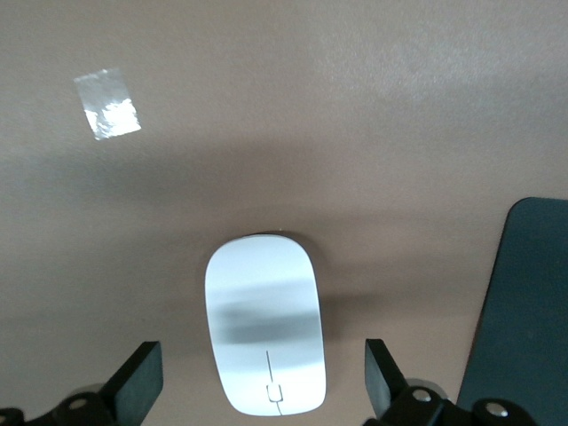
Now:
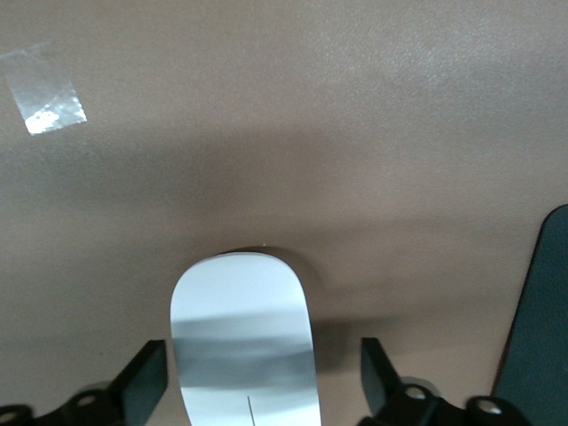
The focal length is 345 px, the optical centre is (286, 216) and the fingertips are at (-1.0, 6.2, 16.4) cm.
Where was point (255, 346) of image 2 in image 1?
[272, 311]
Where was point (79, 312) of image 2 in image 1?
[127, 285]
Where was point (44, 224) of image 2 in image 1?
[103, 211]
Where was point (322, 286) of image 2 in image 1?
[328, 263]
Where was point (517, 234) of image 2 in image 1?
[488, 222]
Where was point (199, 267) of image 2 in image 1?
[227, 247]
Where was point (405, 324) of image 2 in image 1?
[396, 297]
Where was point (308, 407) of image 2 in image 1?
[315, 364]
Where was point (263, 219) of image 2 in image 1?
[279, 208]
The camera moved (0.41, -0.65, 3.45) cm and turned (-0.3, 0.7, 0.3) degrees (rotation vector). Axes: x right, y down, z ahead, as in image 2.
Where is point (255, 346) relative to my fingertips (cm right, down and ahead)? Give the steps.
In image 1: (272, 311)
Lens distortion: small
Corrected for the turn = (272, 311) rotated by (0.3, -0.7, -0.3) degrees = (268, 309)
Parallax in y = 309 - 346 = -37 px
Pixels from centre = 309 - 216 = 93 px
Depth = (focal length × move down - pixels from centre × move ahead) / parallax = (345 × (-0.65) - 93 × 3.45) / (-37) = (-224.25 - 320.85) / (-37) = -545.1 / (-37) = 14.7 cm
Right of the camera = (x - centre x) × depth / focal length = (255 - 286) × 14.7 / 345 = -1.3 cm
Down from the camera = (y - centre y) × depth / focal length = (346 - 216) × 14.7 / 345 = 5.5 cm
Offset = (right, down, depth) - fingertips = (-1.3, 5.5, 14.7) - (-1.0, 6.2, 16.4) = (-0.3, -0.7, -1.7) cm
Between the fingers? yes
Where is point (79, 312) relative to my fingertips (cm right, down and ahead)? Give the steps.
In image 1: (127, 285)
Lens distortion: small
Corrected for the turn = (127, 285) rotated by (0.3, -0.7, -0.3) degrees = (122, 284)
Parallax in x = 122 - 79 = 43 px
Pixels from centre = 122 - 286 = -164 px
Depth = (focal length × move right - pixels from centre × move ahead) / parallax = (345 × 0.41 - (-164) × 3.45) / 43 = (141.45 - (-565.8)) / 43 = 707.25 / 43 = 16.4 cm
Right of the camera ≈ -10.0 cm
Down from the camera ≈ 4.6 cm
Offset = (right, down, depth) - fingertips = (-10.0, 4.6, 16.4) - (-1.0, 6.2, 16.4) = (-9.0, -1.6, 0.0) cm
Between the fingers? no
